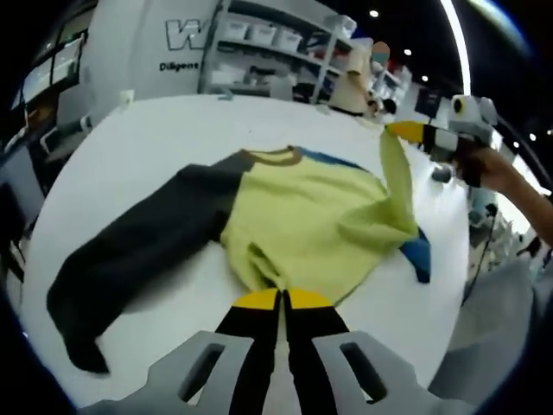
the white worktop at pixel (155,138) to pixel (158,267) straight line (cm):
33.1
pixel (257,60) to pixel (327,263) straight line (cm):
288.4
pixel (300,129) to pixel (274,68) straight line (cm):
251.0
